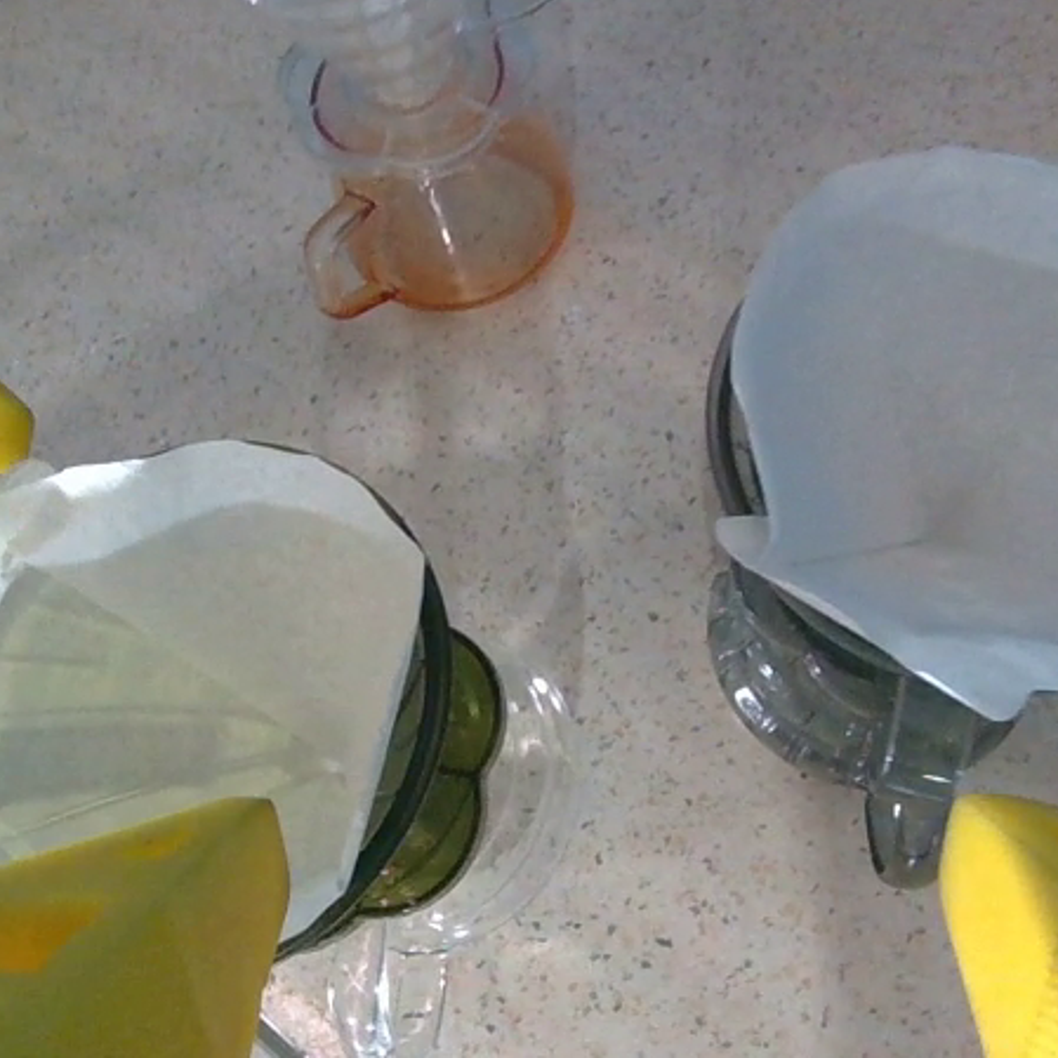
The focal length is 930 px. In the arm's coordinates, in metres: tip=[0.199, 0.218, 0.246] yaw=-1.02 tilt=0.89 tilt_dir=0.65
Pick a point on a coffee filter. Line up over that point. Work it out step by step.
Coffee filter: pixel (173, 637)
Spot straight below the gripper: (694, 893)
Gap right in the image ≈ -0.102 m
Gap up in the image ≈ 0.048 m
Image right, in the arm's axes = (cos(yaw), sin(yaw)) = (cos(-1.02), sin(-1.02)) = (0.523, -0.852)
Image up, in the arm's axes = (-sin(yaw), cos(yaw)) = (0.852, 0.523)
Move = gap right × image right + gap up × image up = -0.102 × (0.523, -0.852) + 0.048 × (0.852, 0.523) = (-0.012, 0.112) m
Target = tip + move = (0.199, 0.218) + (-0.012, 0.112) = (0.187, 0.330) m
Length of the move = √((-0.012)² + 0.112²) = 0.113 m
Lined up before the move (within 0.02 m)? 0.113 ≥ 0.02, so no
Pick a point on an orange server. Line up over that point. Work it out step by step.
Orange server: pixel (441, 220)
Spot straight below the gripper: (694, 893)
Gap right in the image ≈ -0.083 m
Gap up in the image ≈ 0.236 m
Image right, in the arm's axes = (cos(yaw), sin(yaw)) = (cos(-1.02), sin(-1.02)) = (0.523, -0.852)
Image up, in the arm's axes = (-sin(yaw), cos(yaw)) = (0.852, 0.523)
Move = gap right × image right + gap up × image up = -0.083 × (0.523, -0.852) + 0.236 × (0.852, 0.523) = (0.158, 0.194) m
Target = tip + move = (0.199, 0.218) + (0.158, 0.194) = (0.357, 0.412) m
Length of the move = √(0.158² + 0.194²) = 0.250 m
Lined up before the move (within 0.02 m)? 0.250 ≥ 0.02, so no
